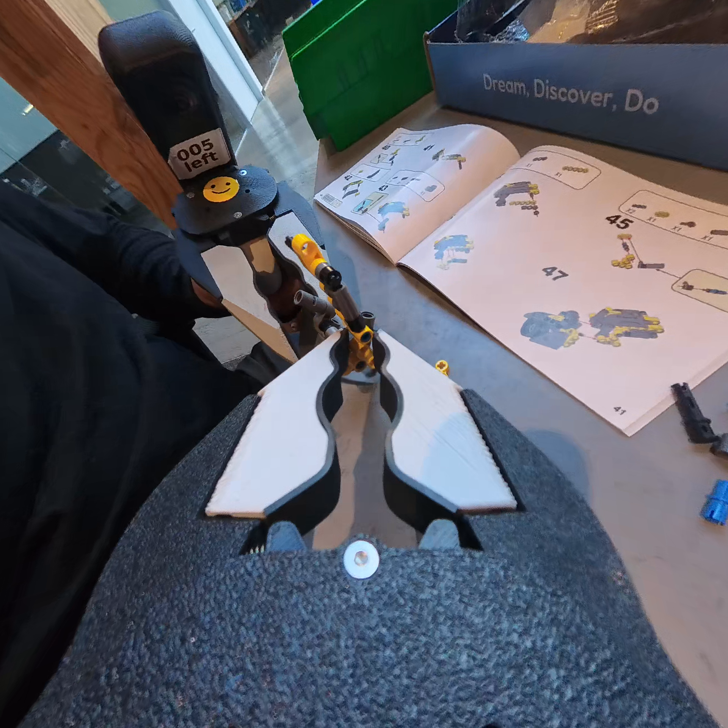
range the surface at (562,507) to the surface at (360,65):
44.9cm
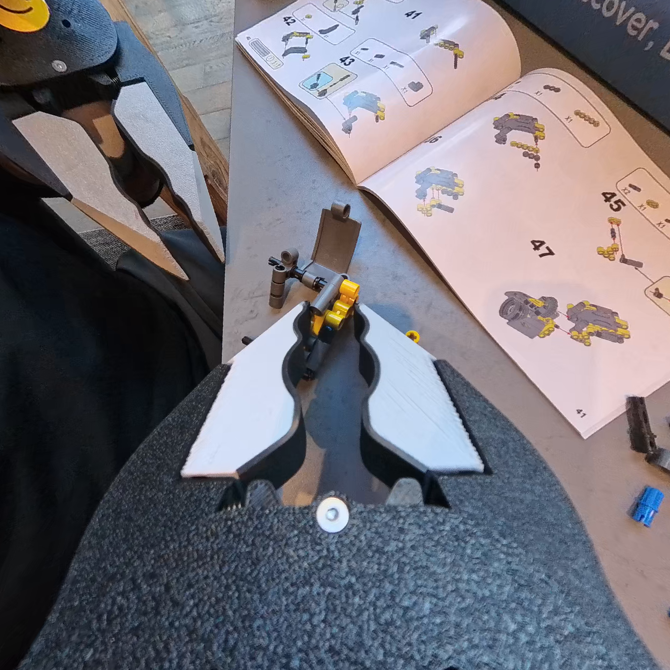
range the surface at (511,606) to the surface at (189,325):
30.7cm
